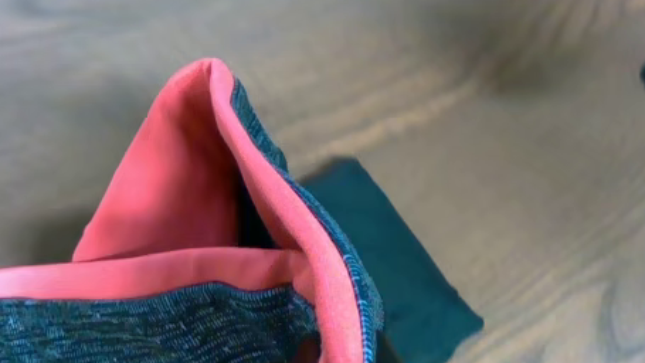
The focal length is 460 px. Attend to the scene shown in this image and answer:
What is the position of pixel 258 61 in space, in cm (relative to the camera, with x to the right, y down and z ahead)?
(-5.2, -9.7, 37.9)

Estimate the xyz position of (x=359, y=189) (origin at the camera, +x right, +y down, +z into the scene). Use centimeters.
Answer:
(2.7, 0.6, 33.4)

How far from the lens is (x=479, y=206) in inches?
13.67

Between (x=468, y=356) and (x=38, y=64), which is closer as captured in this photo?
(x=468, y=356)

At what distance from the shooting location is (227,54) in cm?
37.7

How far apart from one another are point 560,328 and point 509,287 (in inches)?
1.71

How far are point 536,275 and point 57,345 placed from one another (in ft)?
0.979

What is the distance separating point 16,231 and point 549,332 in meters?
0.356

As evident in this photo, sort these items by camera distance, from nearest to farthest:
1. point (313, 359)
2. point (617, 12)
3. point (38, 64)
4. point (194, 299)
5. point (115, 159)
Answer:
point (313, 359)
point (194, 299)
point (115, 159)
point (38, 64)
point (617, 12)

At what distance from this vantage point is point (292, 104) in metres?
0.364

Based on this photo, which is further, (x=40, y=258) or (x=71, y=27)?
(x=71, y=27)

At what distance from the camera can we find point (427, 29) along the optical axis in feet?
1.391

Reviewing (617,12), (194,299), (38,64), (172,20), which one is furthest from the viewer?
(617,12)

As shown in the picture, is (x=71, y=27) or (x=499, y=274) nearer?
(x=499, y=274)

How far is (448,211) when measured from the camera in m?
0.341

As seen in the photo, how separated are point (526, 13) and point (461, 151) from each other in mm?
190

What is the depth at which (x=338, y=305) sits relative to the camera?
0.289ft

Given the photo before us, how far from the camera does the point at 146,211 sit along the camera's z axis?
20.0 centimetres

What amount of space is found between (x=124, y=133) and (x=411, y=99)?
0.225m

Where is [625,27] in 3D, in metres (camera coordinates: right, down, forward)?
(0.314, -0.159, 0.469)

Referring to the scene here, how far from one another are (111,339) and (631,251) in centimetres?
36.4

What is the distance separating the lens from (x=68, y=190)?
307 mm

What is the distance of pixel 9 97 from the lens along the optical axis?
1.089 ft
